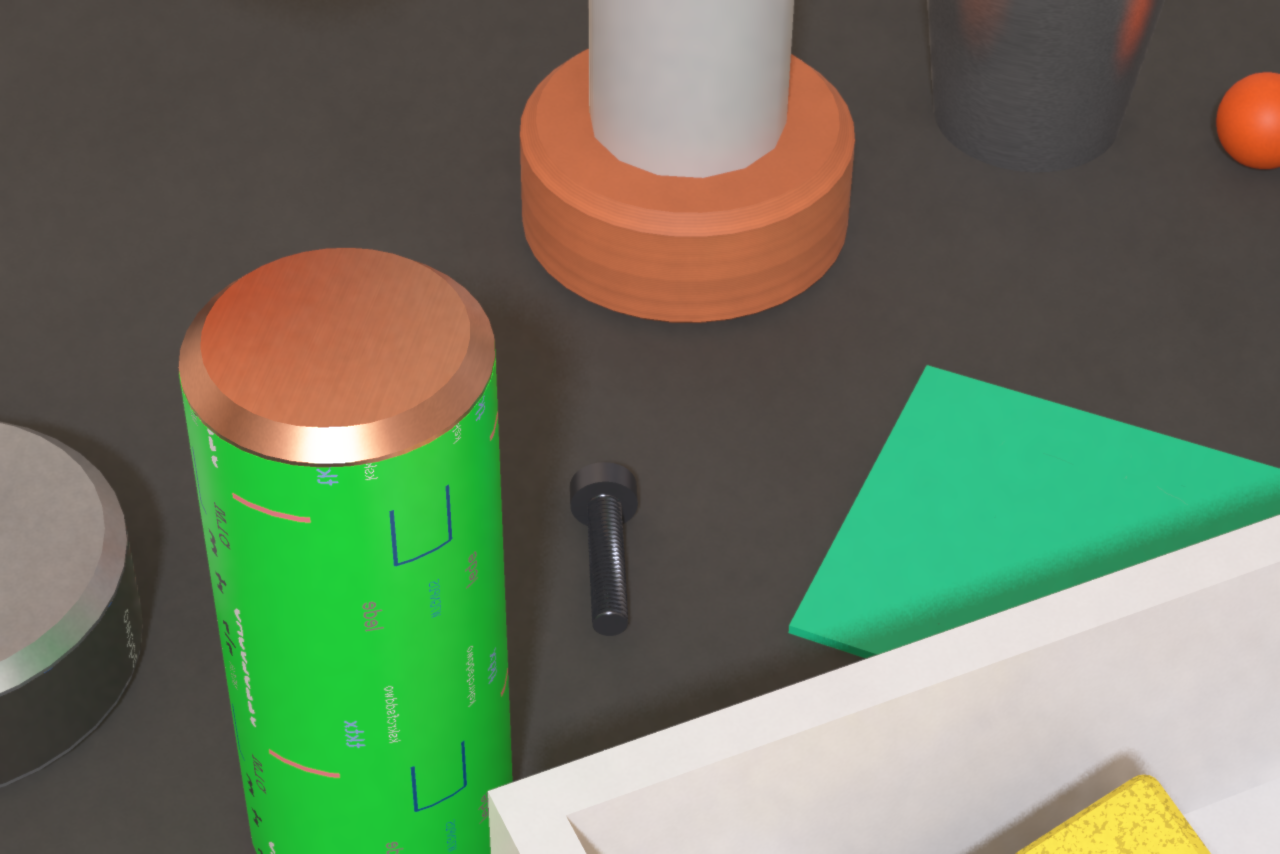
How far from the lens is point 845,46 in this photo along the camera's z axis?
28.34 inches

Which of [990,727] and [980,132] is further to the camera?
[980,132]

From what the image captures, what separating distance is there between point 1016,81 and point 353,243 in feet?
0.57

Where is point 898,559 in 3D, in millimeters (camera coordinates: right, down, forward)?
(58, 30, 576)

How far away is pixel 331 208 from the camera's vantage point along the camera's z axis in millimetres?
667

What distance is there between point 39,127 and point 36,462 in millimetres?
169

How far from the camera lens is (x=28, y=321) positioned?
0.63m

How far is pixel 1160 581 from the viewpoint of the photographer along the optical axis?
0.47m

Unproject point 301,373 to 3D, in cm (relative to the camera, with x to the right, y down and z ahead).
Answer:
(-5.6, -0.9, 42.5)

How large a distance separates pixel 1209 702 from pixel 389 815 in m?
0.16

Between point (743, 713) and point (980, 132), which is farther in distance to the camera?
point (980, 132)

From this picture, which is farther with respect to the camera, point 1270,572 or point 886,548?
point 886,548

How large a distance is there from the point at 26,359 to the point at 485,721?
0.20 m

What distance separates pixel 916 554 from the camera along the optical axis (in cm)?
57.7

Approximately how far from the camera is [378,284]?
17.37 inches

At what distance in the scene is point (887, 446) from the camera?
602mm

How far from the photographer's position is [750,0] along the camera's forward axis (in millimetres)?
590

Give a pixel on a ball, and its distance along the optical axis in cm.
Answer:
(1252, 121), 66.5 cm

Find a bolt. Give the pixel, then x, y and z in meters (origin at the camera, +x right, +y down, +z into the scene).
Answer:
[604, 518], at (-0.008, 0.020, 0.572)
